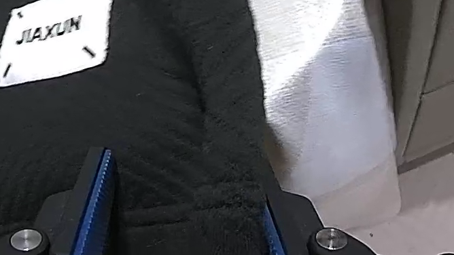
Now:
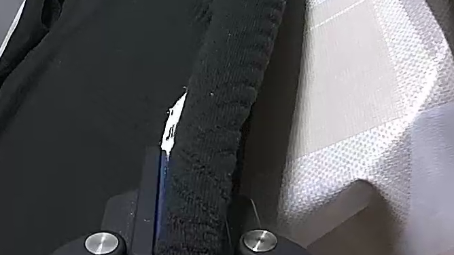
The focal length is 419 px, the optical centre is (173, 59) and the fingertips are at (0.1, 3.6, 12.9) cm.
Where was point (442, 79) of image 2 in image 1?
[348, 12]
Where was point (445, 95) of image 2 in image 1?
[351, 31]
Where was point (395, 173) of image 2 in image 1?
[293, 111]
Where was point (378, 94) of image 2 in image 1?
[275, 22]
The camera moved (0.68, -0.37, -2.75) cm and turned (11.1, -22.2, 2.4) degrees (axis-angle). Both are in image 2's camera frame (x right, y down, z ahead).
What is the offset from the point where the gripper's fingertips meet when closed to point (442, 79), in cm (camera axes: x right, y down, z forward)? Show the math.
Same point in image 1: (348, 12)
Lens distortion: too large to triangulate
Depth: about 12.6 cm
Right of the camera: about 9.5 cm
Down from the camera: about 0.7 cm
From the fingertips = (right, down, depth) - fingertips = (9.5, 0.7, 12.6) - (0.1, 3.6, 12.9) = (9.4, -2.9, -0.3) cm
Between the fingers? no
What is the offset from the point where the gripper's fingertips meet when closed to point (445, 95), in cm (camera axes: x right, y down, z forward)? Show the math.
Same point in image 1: (351, 31)
Lens distortion: too large to triangulate
Depth: about 12.5 cm
Right of the camera: about 9.6 cm
Down from the camera: about 1.3 cm
From the fingertips = (right, down, depth) - fingertips = (9.6, 1.3, 12.5) - (0.1, 3.6, 12.9) = (9.5, -2.3, -0.4) cm
Between the fingers? no
